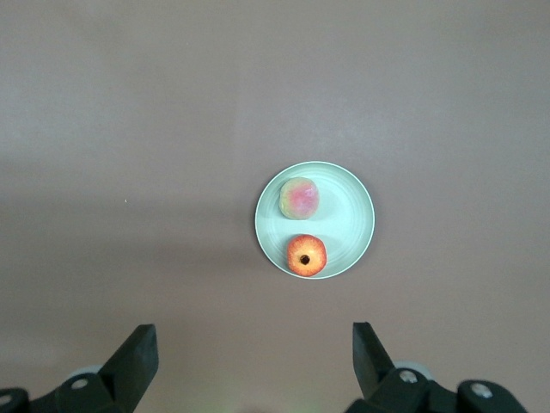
How far into the scene is the pomegranate seen at (308, 255), counting from the camera? Roughly is fine.
Answer:
60 centimeters
I'd like the distance from the camera to the green plate seen at (347, 216). Roughly is fine.
Answer:
64 centimeters
What is the depth value of the spot at (249, 354)? Roughly is fine.
Answer:
68 centimeters
Estimate depth: the spot at (260, 342). Roughly is fine.
Answer:
68 centimeters
i need the depth for the spot at (67, 101)
Roughly is fine.
Answer:
63 centimeters
How far into the scene is the spot at (402, 95), counting from the camera? Roughly is fine.
Answer:
61 centimeters
